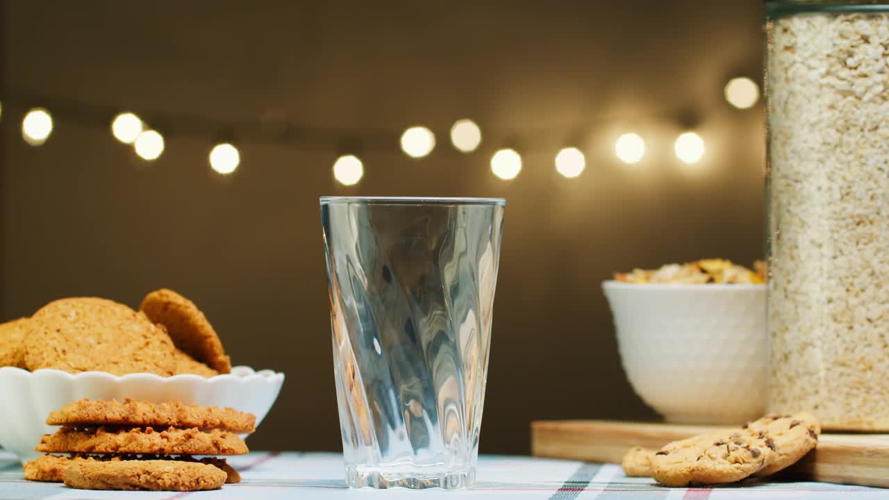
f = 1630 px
the stack of oatmeal cookie at (142, 446) observed depth (inches)	29.9
the empty drinking glass at (412, 332) compared to point (881, 277), nearer	empty drinking glass at (412, 332)
z offset point (110, 315) from point (476, 237) (inches)	4.7
farther from camera (the glass rim at (416, 199) vs point (783, 26))	point (783, 26)
the glass rim at (416, 199) to the empty drinking glass at (412, 332) straight line (inches)	2.4
